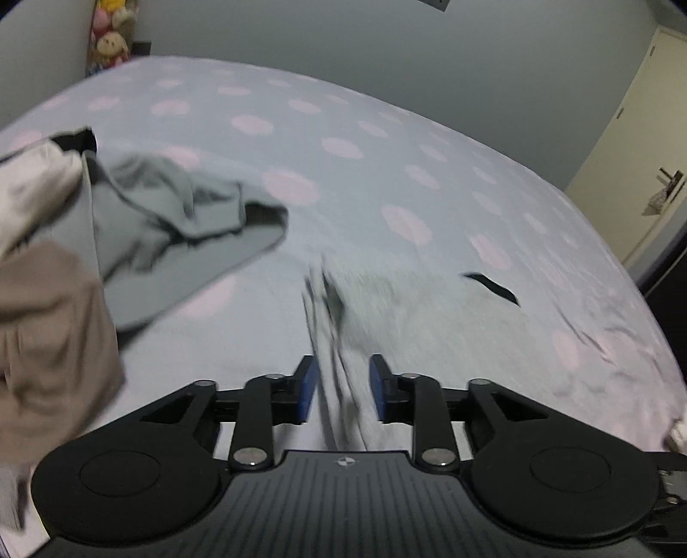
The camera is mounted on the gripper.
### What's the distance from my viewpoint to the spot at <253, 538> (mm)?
38 millimeters

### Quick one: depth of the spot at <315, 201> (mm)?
330 millimeters

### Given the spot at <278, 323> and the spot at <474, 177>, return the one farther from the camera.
the spot at <474, 177>

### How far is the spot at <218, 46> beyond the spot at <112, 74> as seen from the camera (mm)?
680 millimeters

